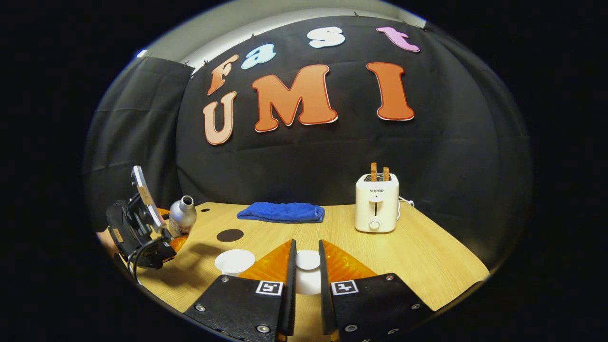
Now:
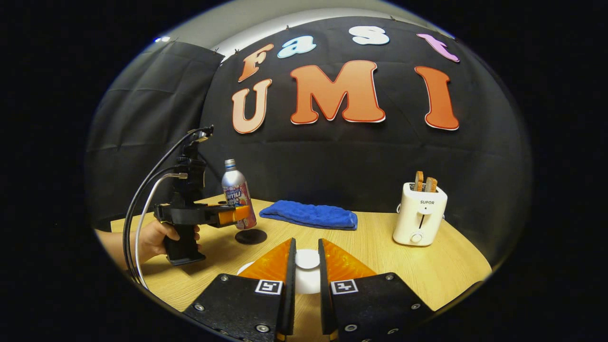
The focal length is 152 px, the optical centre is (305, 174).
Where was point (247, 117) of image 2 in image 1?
[217, 128]
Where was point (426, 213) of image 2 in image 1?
[377, 201]
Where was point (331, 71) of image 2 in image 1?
[288, 79]
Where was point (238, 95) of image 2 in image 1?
[208, 108]
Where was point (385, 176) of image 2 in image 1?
[346, 170]
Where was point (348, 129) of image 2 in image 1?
[306, 132]
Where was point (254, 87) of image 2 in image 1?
[222, 100]
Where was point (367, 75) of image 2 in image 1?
[320, 79]
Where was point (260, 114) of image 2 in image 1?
[228, 125]
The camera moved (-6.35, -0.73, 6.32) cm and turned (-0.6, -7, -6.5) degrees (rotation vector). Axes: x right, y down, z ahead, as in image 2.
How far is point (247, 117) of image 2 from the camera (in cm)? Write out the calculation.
In image 1: (217, 128)
Lens distortion: too large to triangulate
Estimated depth ≈ 71.6 cm
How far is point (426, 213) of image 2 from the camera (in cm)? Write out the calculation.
In image 1: (377, 201)
Lens distortion: too large to triangulate
Estimated depth ≈ 25.4 cm
